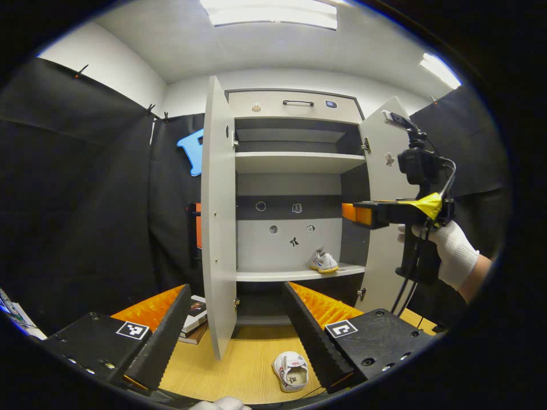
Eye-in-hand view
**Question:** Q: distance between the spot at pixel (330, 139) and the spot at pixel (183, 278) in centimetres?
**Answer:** 118.5 cm

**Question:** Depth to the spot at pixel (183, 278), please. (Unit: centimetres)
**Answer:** 93.3 cm

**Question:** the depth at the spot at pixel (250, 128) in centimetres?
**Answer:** 63.6 cm

